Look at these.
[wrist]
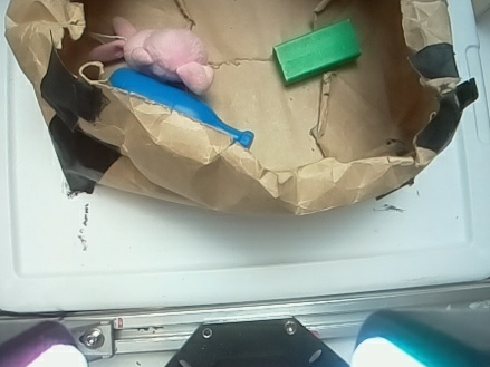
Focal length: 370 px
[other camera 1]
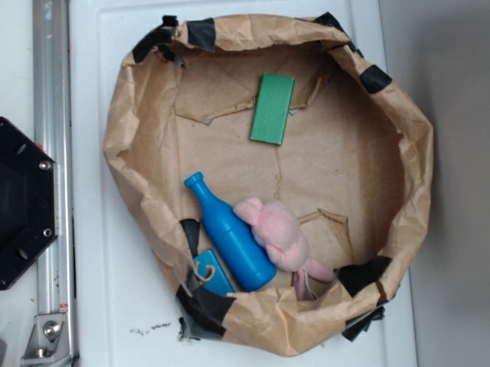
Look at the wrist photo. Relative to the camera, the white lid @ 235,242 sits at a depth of 0.280 metres.
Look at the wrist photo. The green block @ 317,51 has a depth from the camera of 0.297 metres.
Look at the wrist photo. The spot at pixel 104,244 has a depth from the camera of 0.274 metres.
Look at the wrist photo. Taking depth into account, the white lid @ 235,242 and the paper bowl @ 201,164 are 0.114 metres apart.
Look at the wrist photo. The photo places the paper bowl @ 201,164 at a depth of 0.181 metres.
